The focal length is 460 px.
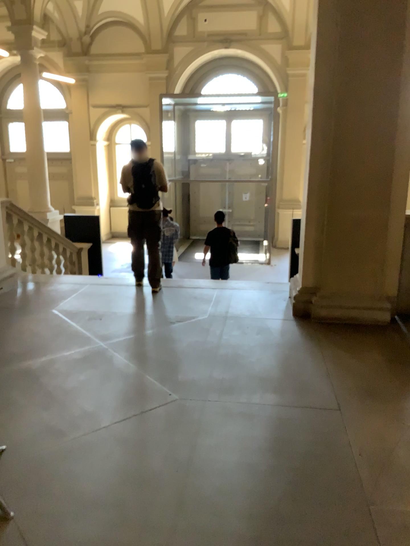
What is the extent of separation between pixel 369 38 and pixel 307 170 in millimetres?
1212

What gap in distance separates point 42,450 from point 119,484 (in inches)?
20.6

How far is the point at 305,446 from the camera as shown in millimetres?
2492

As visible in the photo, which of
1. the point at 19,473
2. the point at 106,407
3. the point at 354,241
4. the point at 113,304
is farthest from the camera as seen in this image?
the point at 113,304

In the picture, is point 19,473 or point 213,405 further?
point 213,405

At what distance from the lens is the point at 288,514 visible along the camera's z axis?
2.01 meters

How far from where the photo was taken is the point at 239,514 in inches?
79.1

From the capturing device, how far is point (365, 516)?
6.56 ft

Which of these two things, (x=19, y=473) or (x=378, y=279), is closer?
(x=19, y=473)

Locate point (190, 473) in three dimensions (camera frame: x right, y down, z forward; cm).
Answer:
(-7, 103, 227)

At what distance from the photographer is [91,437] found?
8.40 feet

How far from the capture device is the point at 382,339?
4.01 metres

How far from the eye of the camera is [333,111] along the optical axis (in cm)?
409

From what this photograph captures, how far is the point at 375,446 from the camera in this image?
2.50 metres

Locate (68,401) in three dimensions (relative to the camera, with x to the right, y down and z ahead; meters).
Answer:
(-0.87, 0.86, 2.95)

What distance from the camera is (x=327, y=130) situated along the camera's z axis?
415cm

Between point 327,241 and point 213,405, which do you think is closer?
point 213,405

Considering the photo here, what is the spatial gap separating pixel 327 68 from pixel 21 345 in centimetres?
357

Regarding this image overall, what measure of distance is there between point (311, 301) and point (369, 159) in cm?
142

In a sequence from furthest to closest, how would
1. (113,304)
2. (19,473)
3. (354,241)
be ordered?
(113,304) → (354,241) → (19,473)

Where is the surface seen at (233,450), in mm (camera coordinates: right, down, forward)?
(154, 986, 2463)

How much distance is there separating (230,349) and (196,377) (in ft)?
1.83

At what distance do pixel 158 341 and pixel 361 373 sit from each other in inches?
65.4
